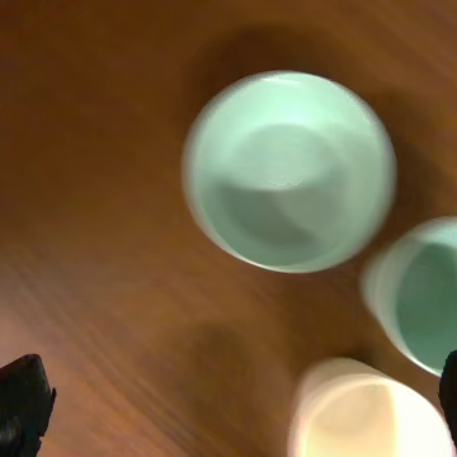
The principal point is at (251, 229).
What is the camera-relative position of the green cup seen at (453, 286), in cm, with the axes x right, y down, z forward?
14.1, 3.9, 28.4
